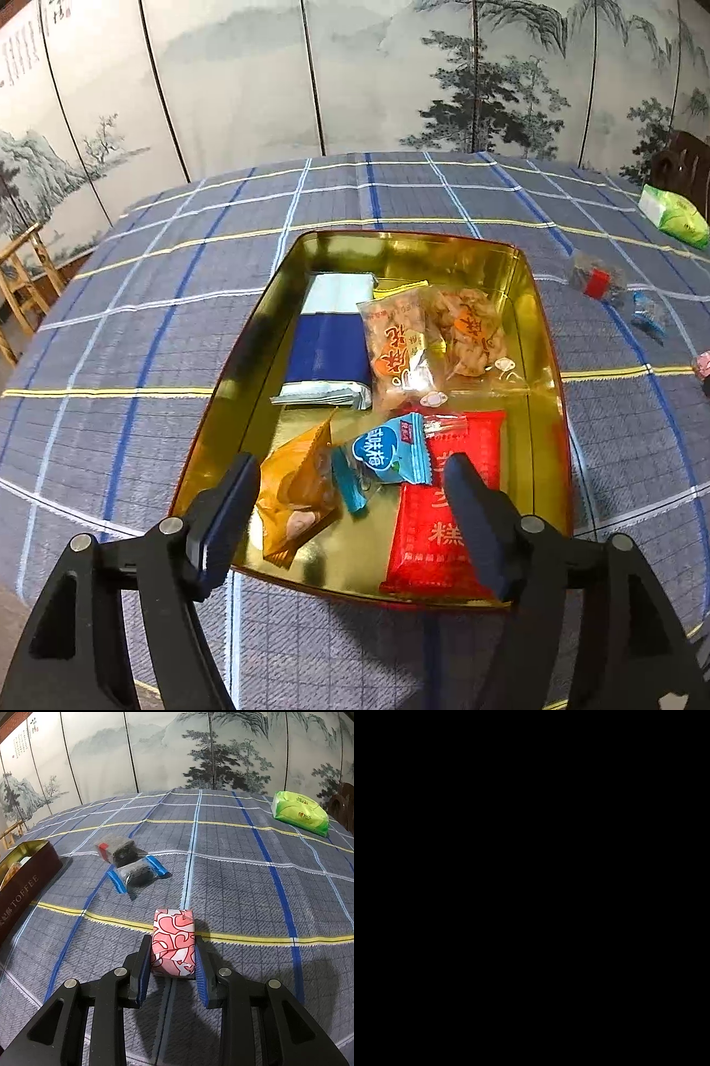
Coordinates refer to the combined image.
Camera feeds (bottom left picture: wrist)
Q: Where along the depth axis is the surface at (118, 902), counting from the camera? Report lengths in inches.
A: 6.5 inches
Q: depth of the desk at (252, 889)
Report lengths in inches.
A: 6.5 inches
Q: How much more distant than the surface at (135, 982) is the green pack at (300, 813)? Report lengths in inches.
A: 7.1 inches
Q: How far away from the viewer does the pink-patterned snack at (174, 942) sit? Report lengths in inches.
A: 4.2 inches
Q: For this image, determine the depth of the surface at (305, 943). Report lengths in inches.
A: 4.5 inches
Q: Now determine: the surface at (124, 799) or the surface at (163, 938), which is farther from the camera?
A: the surface at (124, 799)
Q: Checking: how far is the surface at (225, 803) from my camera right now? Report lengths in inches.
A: 14.4 inches
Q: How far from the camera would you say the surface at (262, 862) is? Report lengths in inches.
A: 7.6 inches
